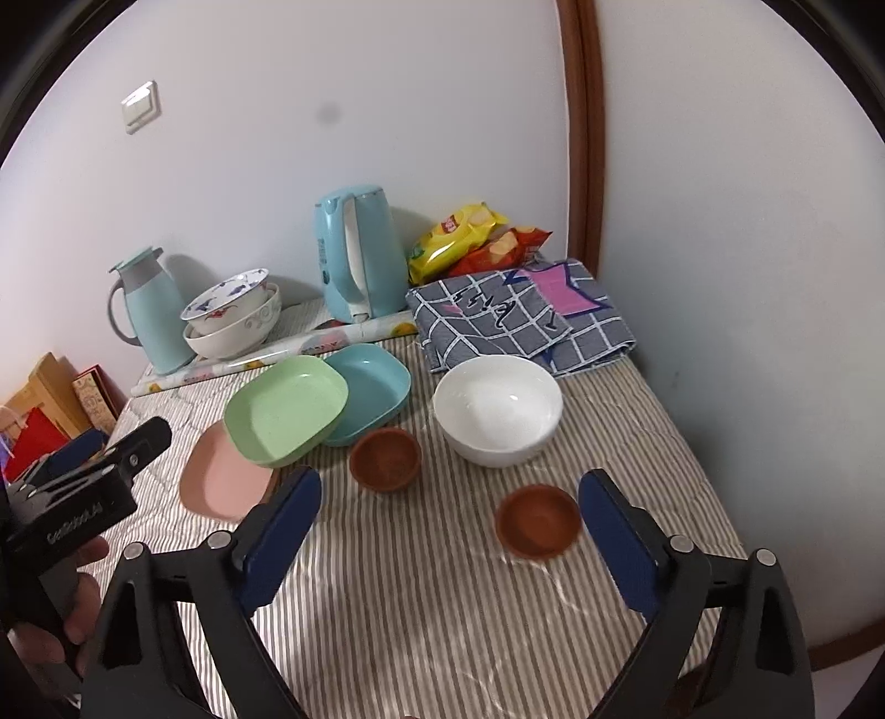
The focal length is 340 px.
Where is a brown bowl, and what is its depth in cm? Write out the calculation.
Position in the image: (385, 460)
Opposite edges: (385, 427), (385, 492)
Apparent span = 492 - 427 = 65 px
True span ≈ 6.6 cm
Depth = focal length × true span / apparent span = 340 × 6.6 / 65 = 34.5 cm
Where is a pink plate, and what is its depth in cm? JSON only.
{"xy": [222, 485], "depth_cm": 32.8}
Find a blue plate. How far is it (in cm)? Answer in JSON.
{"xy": [379, 380], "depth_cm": 42.3}
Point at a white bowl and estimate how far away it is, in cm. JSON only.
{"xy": [247, 333], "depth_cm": 46.2}
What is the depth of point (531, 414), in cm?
33.9
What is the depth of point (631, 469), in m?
0.31
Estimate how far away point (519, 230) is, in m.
0.48
